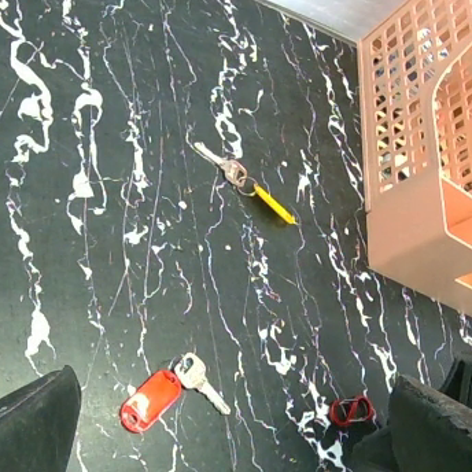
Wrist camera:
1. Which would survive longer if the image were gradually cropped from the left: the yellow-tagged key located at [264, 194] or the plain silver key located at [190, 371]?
the yellow-tagged key
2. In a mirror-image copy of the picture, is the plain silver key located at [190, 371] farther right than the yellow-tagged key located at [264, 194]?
yes
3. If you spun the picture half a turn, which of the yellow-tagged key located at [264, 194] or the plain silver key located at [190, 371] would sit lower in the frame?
the yellow-tagged key
